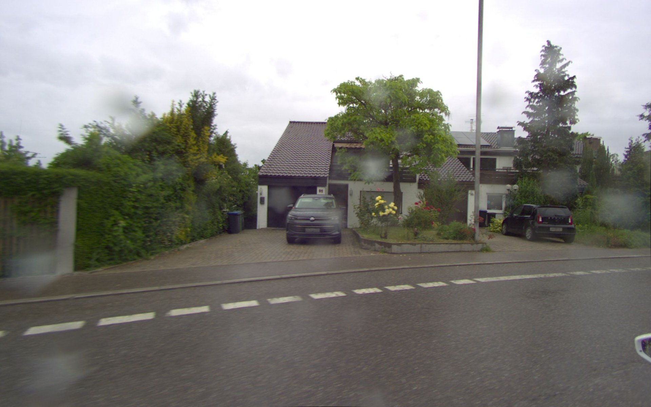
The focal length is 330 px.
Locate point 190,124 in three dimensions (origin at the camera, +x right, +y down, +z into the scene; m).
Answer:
(-4.43, -2.53, 10.77)

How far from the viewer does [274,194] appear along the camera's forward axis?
16.8 m

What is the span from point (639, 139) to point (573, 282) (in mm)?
27294

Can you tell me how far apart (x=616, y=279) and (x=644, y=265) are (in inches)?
98.3

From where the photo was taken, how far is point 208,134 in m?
11.4

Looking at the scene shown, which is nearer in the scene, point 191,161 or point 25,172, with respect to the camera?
point 25,172

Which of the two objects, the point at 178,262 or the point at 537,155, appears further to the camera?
the point at 537,155

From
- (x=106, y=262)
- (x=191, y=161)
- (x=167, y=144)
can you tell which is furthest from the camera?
(x=191, y=161)

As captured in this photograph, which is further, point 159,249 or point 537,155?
point 537,155

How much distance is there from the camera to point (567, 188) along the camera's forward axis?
1916cm

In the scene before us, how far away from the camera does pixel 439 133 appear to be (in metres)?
12.8

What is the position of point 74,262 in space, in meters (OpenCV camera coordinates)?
(-4.91, 1.05, 6.48)

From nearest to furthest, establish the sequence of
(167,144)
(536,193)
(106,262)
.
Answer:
(106,262) < (167,144) < (536,193)

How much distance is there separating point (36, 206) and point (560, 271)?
1049cm

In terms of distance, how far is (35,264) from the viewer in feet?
19.8

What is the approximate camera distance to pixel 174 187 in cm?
982

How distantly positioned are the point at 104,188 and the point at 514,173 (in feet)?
71.4

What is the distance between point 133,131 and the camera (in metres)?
9.91

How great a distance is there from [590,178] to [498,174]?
539cm

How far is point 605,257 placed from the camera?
951 centimetres

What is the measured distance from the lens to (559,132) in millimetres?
19404

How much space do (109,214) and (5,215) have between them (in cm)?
156

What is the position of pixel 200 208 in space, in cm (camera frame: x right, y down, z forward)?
(-488, 8, 1279)
